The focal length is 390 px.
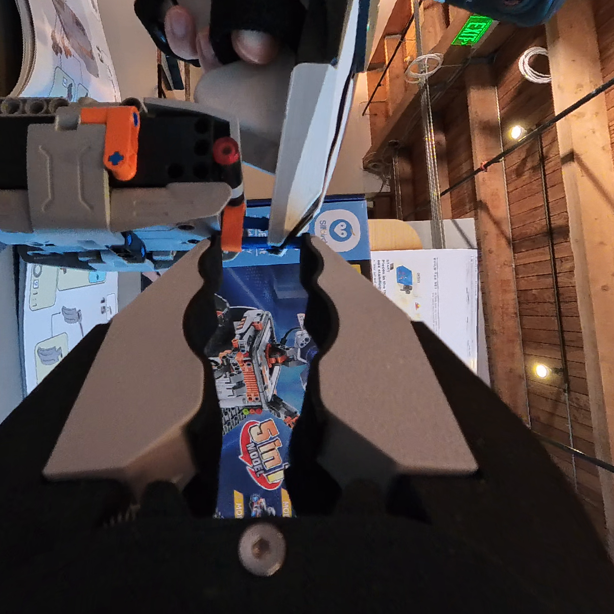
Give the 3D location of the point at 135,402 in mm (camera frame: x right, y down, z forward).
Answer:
(-33, 18, 73)

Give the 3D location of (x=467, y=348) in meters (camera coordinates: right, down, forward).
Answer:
(0.239, 0.060, 0.635)

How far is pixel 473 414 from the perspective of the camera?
0.077 metres

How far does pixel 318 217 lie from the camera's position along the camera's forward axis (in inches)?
15.05

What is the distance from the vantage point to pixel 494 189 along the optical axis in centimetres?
434.6

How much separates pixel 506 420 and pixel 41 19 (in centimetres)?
24.9

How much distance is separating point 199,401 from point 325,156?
4.07 inches

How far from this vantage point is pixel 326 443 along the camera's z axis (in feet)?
0.245

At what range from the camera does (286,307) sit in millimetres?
375

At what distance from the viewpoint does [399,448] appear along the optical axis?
7.0cm

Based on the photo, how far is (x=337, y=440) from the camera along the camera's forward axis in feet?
0.238

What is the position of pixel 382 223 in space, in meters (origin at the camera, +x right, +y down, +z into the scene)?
(0.097, -0.112, 0.528)

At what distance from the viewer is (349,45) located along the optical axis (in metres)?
0.144

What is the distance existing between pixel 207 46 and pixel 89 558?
0.191m

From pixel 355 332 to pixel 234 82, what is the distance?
0.114 m

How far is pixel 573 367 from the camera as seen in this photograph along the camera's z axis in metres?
3.725

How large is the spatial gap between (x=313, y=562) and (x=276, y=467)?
33.5cm
